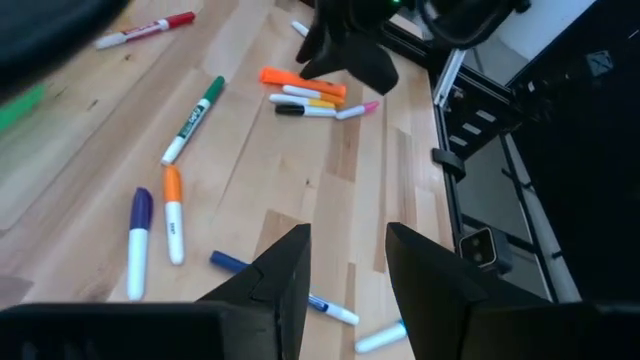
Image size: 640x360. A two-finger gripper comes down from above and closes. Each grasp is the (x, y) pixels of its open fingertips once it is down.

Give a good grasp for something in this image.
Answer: [[214, 281], [231, 246]]

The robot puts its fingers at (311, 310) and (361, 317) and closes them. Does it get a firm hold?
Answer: No

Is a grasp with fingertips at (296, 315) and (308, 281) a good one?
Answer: No

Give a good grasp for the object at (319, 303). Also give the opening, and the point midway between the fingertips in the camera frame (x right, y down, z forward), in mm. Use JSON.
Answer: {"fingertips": [[331, 331], [339, 296]], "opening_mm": 32, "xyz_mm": [12, 113, 281]}

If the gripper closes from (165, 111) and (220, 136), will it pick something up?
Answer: Yes

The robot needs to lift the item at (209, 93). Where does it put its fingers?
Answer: [[181, 111], [212, 124]]

